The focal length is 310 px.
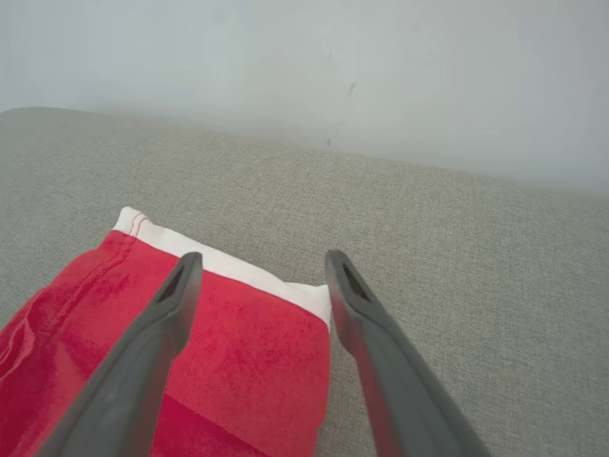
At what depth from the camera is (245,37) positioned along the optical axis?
0.431m

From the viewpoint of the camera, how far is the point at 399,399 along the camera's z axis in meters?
0.061

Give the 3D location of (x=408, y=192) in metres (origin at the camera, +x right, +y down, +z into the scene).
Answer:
(0.094, -0.033, 0.294)

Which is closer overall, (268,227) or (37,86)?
(268,227)

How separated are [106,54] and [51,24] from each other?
11.4 cm

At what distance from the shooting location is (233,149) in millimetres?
351

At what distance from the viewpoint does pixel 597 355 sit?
0.186 meters

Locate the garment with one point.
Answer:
(224, 355)

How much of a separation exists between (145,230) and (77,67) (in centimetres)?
57.6

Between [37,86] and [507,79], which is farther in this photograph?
[37,86]

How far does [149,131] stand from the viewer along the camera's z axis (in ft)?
1.255

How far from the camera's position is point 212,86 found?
0.502 metres

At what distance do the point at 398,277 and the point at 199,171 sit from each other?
222 mm

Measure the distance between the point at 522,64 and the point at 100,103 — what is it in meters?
0.702

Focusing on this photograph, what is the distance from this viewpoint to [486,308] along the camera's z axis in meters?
0.207

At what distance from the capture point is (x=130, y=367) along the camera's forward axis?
59mm

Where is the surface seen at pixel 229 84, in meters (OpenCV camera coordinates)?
(-0.118, -0.226, 0.490)

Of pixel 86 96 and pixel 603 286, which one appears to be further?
pixel 86 96
